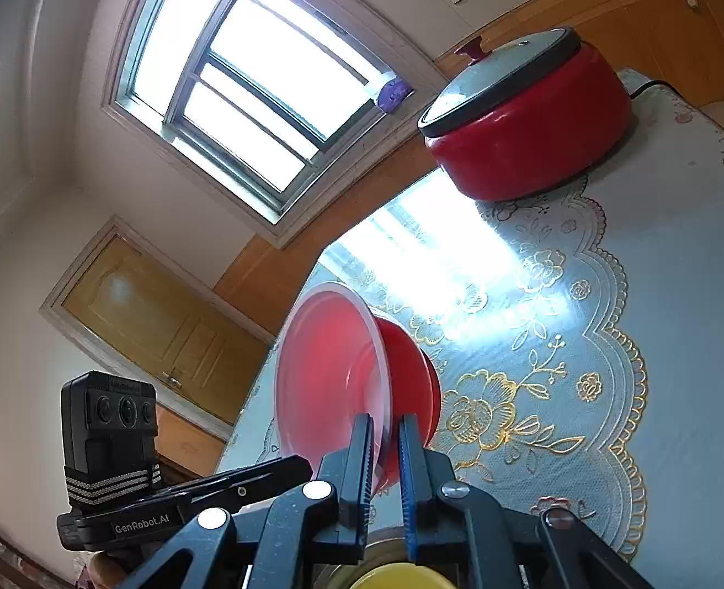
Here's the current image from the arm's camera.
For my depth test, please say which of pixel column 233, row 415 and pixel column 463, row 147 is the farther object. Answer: pixel column 233, row 415
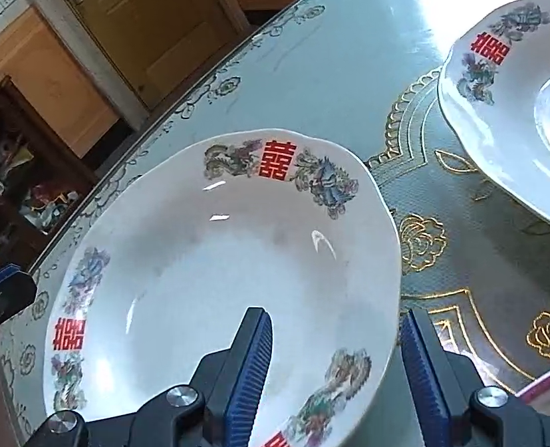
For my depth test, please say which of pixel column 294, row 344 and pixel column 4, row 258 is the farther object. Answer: pixel column 4, row 258
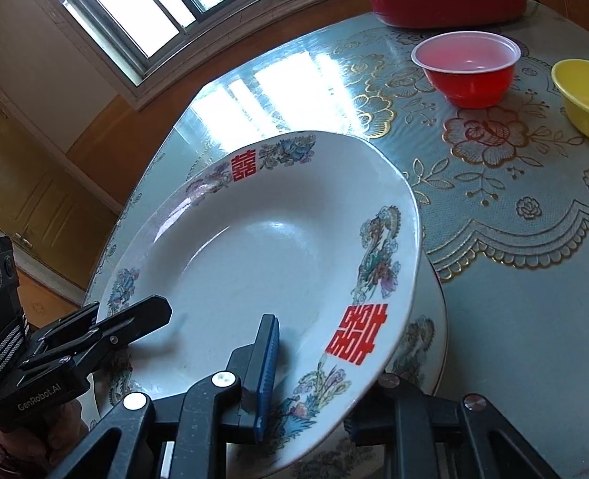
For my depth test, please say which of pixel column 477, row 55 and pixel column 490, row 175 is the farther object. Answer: pixel column 477, row 55
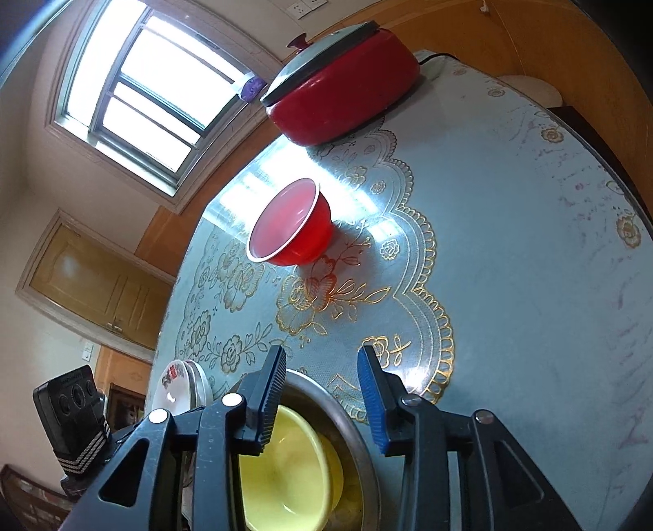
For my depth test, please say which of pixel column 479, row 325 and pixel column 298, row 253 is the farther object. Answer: pixel column 298, row 253
